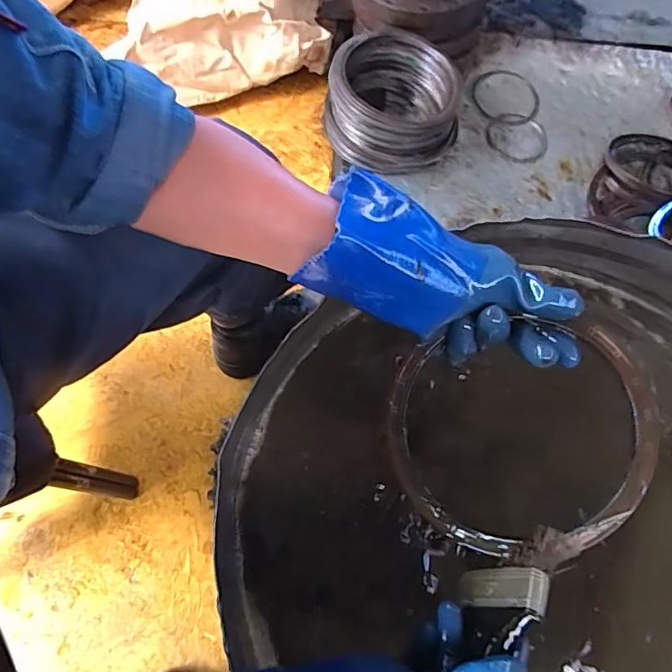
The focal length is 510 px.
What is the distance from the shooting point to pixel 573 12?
114.0 centimetres

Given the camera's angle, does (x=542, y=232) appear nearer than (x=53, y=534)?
Yes

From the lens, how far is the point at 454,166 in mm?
981

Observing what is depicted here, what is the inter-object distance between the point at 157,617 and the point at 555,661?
521mm

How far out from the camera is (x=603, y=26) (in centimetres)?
117.9

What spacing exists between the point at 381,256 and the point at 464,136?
0.770 m

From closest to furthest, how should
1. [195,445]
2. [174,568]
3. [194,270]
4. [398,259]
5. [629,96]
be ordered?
[398,259], [194,270], [174,568], [195,445], [629,96]

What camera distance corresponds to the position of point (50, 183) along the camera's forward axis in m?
0.292

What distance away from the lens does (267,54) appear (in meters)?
0.947

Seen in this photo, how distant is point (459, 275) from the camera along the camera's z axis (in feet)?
1.175

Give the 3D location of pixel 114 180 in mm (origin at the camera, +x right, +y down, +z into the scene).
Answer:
(-138, -97, 318)

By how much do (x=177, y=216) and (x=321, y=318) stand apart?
16.8 centimetres

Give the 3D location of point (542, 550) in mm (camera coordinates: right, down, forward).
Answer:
(148, 154, 362)

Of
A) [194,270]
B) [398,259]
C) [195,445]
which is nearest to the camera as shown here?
[398,259]

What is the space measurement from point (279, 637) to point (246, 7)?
0.949 metres

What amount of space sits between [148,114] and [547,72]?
997mm

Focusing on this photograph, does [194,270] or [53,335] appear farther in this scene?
[53,335]

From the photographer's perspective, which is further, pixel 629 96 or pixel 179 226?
pixel 629 96

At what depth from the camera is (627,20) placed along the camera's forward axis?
3.871ft

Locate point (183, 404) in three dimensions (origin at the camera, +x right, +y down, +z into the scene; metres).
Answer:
(-0.244, 0.110, 0.805)

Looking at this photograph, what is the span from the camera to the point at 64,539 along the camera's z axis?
0.725 metres

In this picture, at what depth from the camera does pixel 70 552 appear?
719mm

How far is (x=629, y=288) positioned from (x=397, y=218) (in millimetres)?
347
